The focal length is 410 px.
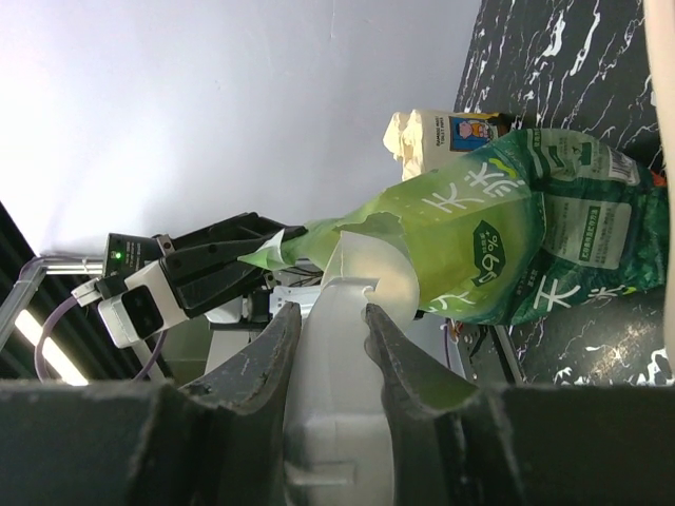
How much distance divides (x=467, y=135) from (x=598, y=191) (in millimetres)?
246

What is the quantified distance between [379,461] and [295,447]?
0.019m

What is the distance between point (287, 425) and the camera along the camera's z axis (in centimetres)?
9.2

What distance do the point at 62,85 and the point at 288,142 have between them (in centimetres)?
40.0

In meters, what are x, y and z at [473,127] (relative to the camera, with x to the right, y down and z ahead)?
(0.160, -0.159, 0.501)

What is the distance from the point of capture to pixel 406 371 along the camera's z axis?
0.084 metres

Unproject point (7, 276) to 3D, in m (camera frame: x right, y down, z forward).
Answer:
(-1.752, 0.101, 2.143)

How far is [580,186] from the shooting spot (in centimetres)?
27.8

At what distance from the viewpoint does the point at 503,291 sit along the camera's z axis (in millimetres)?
282

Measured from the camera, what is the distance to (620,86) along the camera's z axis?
322mm

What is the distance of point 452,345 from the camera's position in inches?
27.93

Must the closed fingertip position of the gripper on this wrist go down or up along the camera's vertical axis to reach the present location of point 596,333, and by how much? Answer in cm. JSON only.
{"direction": "down", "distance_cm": 4.6}

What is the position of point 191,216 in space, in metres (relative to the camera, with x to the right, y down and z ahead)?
(-0.338, -0.092, 0.927)

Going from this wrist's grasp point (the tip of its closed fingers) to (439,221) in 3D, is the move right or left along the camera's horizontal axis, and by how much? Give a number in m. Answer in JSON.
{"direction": "right", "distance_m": 0.061}

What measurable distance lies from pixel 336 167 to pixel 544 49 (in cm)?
46.7

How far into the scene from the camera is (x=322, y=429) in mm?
91

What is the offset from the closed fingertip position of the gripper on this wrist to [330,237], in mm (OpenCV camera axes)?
(-6, -33, 140)

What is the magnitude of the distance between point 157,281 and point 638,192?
1.220 feet

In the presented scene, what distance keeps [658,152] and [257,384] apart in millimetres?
331

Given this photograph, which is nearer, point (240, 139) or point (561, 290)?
point (561, 290)

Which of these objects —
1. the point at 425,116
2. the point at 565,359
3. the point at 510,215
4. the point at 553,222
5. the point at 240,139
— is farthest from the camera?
the point at 240,139

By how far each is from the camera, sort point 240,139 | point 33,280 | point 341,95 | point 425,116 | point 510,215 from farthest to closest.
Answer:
point 33,280
point 240,139
point 341,95
point 425,116
point 510,215

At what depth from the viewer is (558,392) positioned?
0.034 m

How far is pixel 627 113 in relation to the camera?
0.314 meters

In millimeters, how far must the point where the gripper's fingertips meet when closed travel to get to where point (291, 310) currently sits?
23

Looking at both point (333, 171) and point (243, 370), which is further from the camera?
point (333, 171)

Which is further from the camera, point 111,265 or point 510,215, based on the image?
point 111,265
